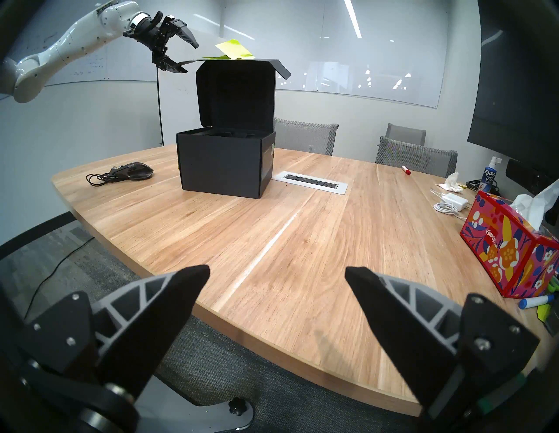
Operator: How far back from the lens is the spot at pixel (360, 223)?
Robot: 485 mm.
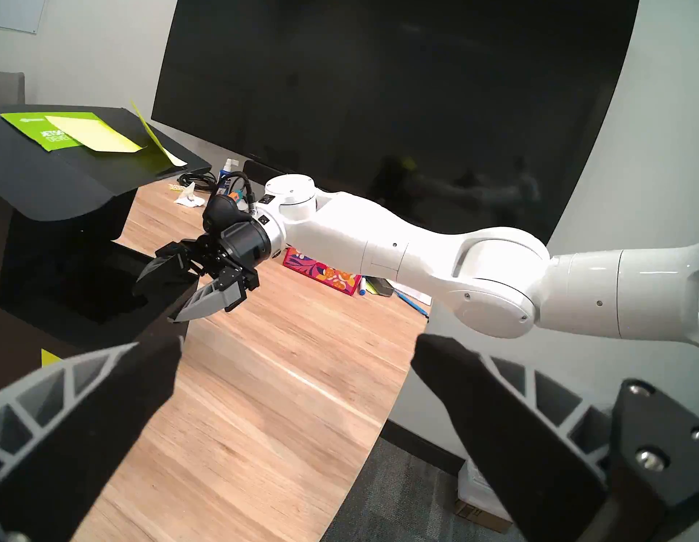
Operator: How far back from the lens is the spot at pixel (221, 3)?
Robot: 1195 mm.
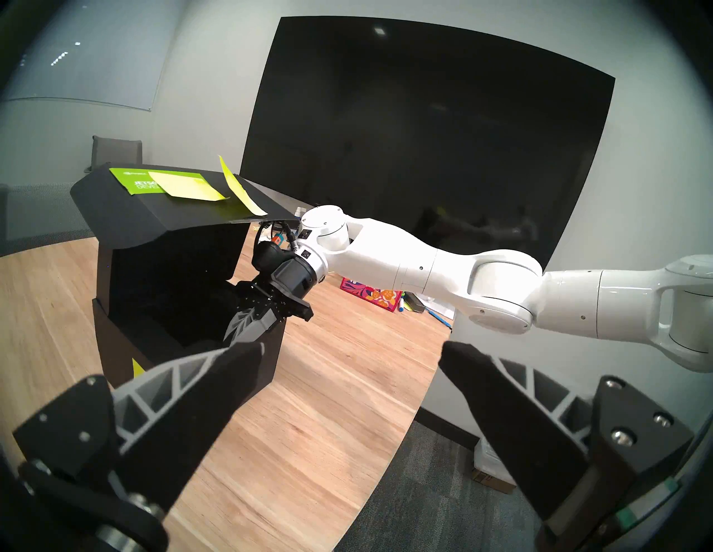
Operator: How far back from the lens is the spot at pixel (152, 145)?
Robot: 2112 mm.
